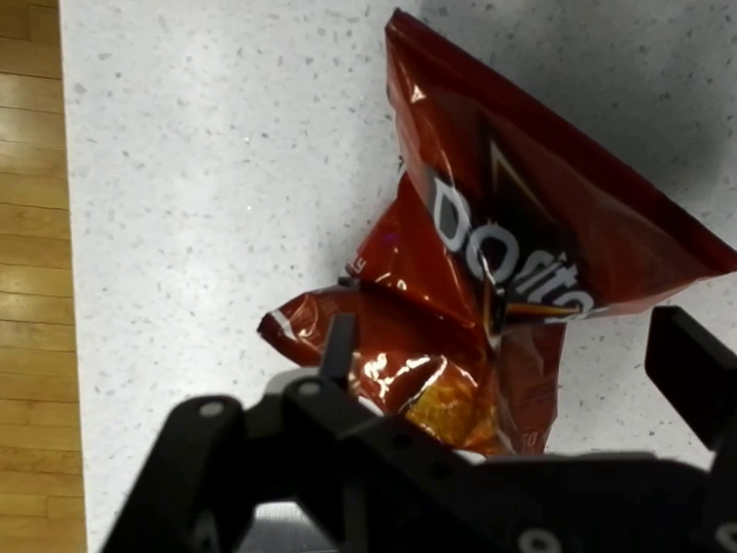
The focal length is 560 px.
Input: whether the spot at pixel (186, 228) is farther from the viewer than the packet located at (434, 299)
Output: yes
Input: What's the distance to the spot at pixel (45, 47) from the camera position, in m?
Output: around 1.017 m
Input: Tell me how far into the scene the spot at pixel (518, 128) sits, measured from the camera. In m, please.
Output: around 0.157 m
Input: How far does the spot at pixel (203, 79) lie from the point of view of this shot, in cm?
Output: around 20.5 cm
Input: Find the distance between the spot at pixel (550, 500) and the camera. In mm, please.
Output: around 85 mm
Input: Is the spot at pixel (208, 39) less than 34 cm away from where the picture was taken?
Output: yes
